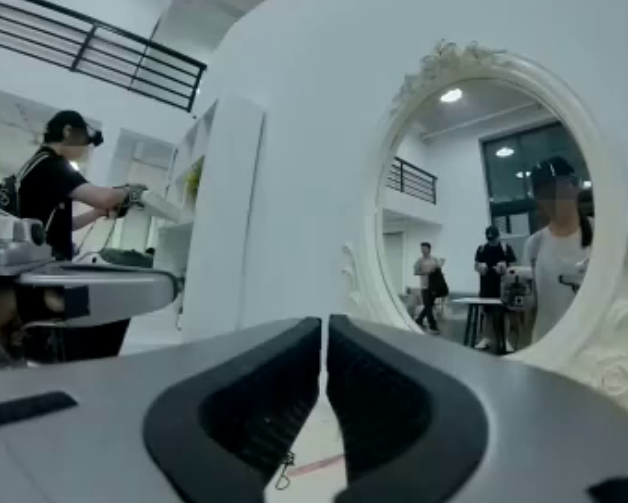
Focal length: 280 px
Checking: how far is the point at (340, 93) from my camera right now?
Measured from the camera, the point at (340, 93) is 824 mm away.

Do you think the point at (80, 100) or the point at (235, 282) is closer to the camera?
Out of the point at (80, 100) and the point at (235, 282), closest to the camera is the point at (235, 282).

So which is further, the point at (503, 15) or the point at (120, 283)?
Of the point at (503, 15) and the point at (120, 283), the camera is farther from the point at (503, 15).

i need the depth for the point at (379, 130)
From the viewpoint of this photo, the point at (379, 130) is 630 mm away.

